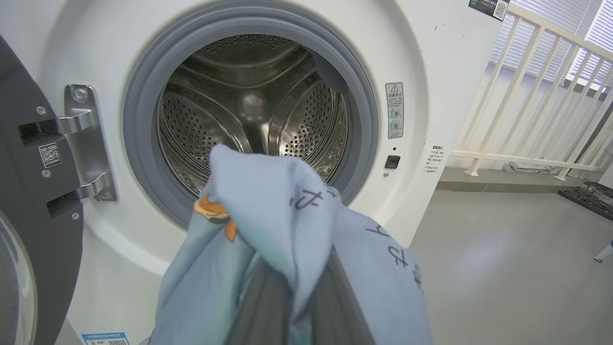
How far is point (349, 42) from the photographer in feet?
0.926

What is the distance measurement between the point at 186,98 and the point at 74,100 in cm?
33.4

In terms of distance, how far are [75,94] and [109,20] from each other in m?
0.084

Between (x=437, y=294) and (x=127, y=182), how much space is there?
2.755 ft

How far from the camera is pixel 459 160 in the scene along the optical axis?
4.616 feet

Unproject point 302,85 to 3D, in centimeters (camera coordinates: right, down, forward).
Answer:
(-0.5, -20.5, 60.0)

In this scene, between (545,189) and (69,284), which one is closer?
(69,284)

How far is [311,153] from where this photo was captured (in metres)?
0.703

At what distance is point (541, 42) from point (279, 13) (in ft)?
5.230

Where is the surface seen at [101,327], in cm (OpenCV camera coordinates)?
(-32.4, 25.9, 35.3)

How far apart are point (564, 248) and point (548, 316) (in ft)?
1.766

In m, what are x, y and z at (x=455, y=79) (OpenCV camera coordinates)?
(0.208, -0.120, 0.319)

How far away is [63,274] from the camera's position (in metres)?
0.232

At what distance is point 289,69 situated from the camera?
561mm

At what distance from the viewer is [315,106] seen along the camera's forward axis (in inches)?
25.51

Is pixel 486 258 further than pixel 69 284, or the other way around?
pixel 486 258

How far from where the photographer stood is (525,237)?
1.037 m

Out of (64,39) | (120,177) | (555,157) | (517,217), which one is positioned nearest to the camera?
(64,39)

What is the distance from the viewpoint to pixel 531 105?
1.308m

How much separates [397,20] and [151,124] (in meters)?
0.313

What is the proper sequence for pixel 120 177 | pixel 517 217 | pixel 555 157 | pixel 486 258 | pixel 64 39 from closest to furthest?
pixel 64 39
pixel 120 177
pixel 486 258
pixel 517 217
pixel 555 157

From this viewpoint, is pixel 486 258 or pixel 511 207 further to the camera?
pixel 511 207

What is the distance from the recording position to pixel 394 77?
315mm
